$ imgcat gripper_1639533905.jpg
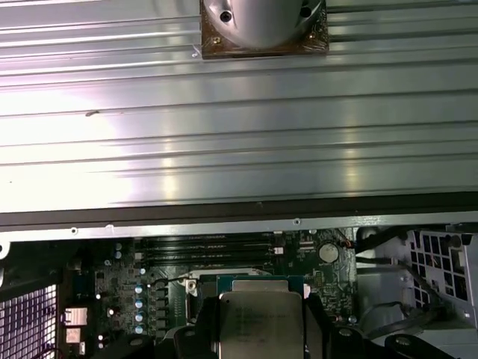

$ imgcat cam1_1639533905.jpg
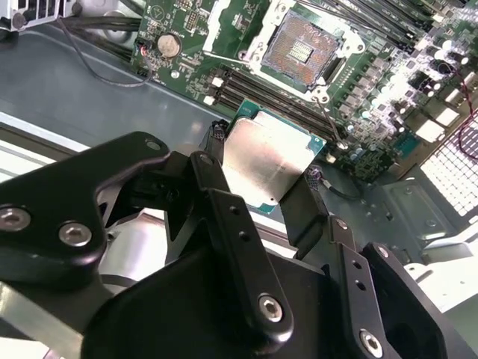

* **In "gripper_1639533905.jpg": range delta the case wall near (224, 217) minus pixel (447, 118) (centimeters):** -18.1
